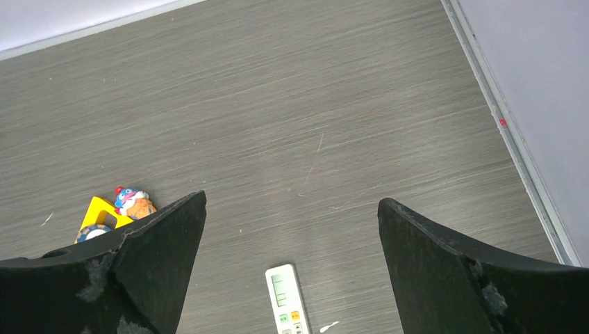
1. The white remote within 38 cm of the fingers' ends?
Yes
